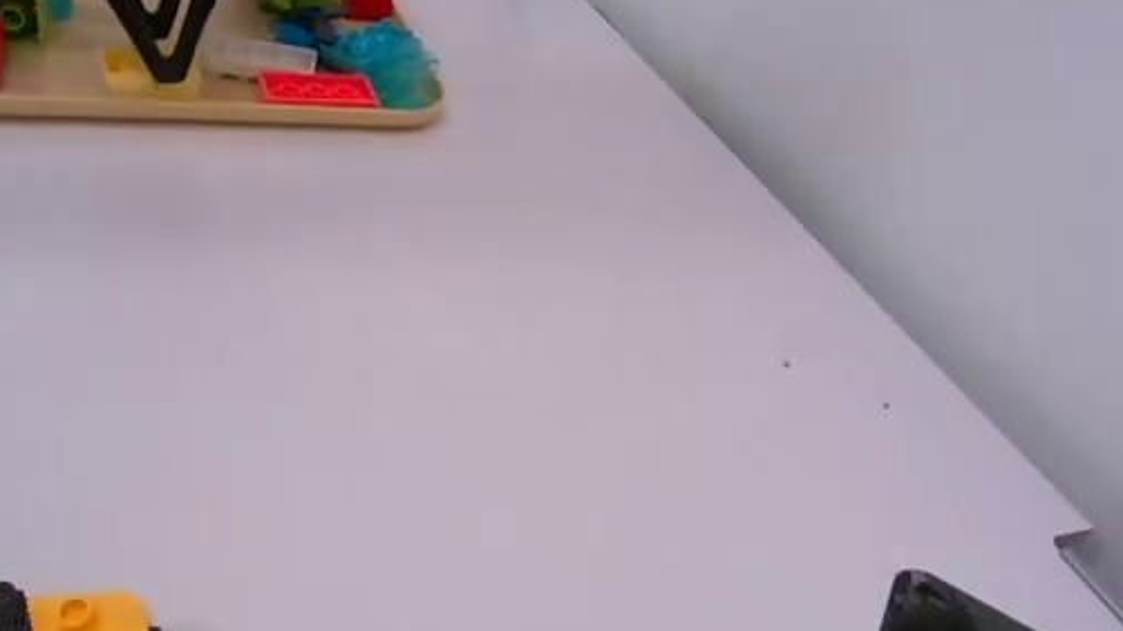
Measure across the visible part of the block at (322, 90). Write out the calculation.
Actual size ≈ 6.6 cm
Endpoints: (260, 88), (374, 92)
Size in pixels = √((374 − 260)² + (92 − 88)²) = 114 px
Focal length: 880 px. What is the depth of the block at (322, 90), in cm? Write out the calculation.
Depth = focal length × actual size / size in pixels = 880 × 6.6 / 114 = 50.9 cm
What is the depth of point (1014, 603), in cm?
33.4
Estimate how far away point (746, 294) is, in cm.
45.9
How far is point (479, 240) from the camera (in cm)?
44.7
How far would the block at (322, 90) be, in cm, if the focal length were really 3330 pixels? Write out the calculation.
Depth = focal length × actual size / size in pixels = 3330 × 6.6 / 114 = 192.8 cm
